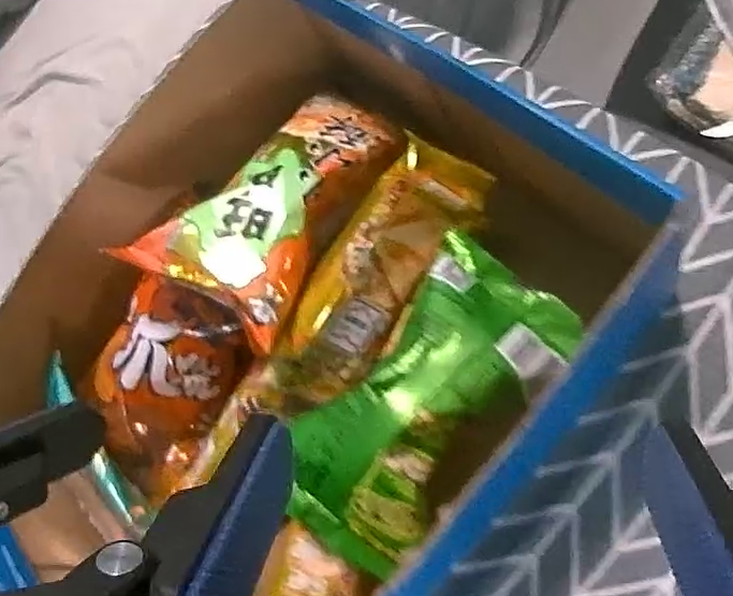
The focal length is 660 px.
Next: pixel (x=251, y=61) or pixel (x=195, y=553), which is closer to the camera?
Options: pixel (x=251, y=61) | pixel (x=195, y=553)
Answer: pixel (x=195, y=553)
distance from camera to pixel (x=500, y=551)?
Options: 16.2 cm | 28.2 cm
Answer: 28.2 cm
Please tell me the depth of pixel (x=470, y=119) as seen from the camera.
Options: 26.3 cm | 16.7 cm | 6.8 cm | 10.6 cm
Answer: 26.3 cm
